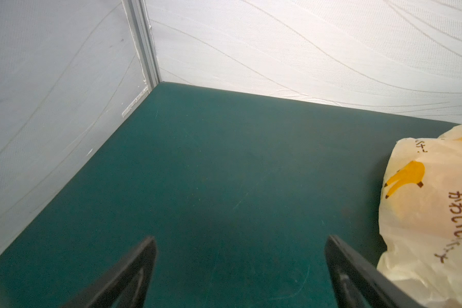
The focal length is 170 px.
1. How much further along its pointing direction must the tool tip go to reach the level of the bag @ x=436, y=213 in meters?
0.063 meters along the approach axis.
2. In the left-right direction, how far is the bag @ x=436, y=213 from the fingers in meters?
0.194 meters to the right, approximately.
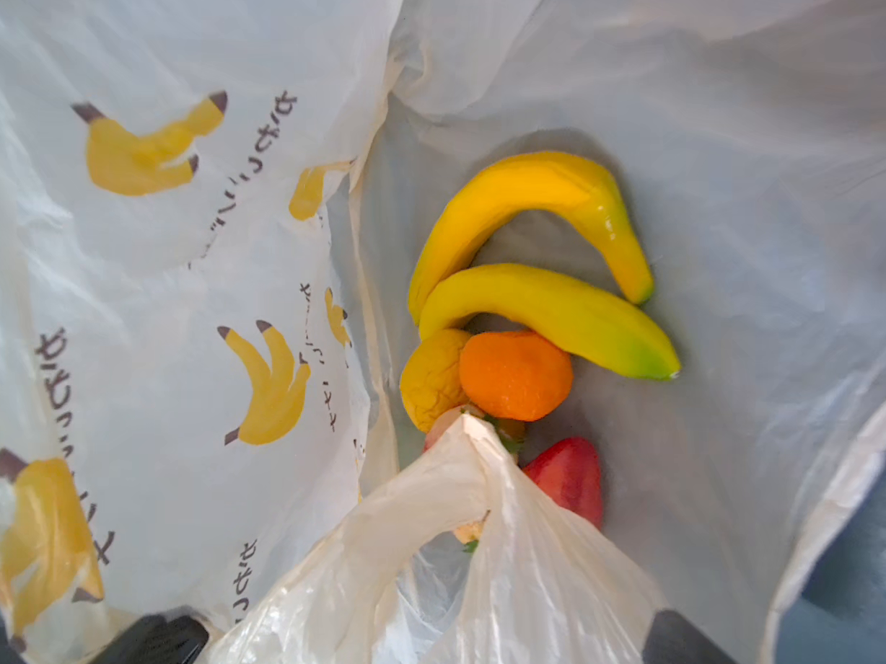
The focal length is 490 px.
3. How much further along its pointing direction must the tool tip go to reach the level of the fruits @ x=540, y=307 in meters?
0.176 meters along the approach axis.
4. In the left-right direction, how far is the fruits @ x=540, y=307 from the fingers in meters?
0.076 meters to the right, approximately.
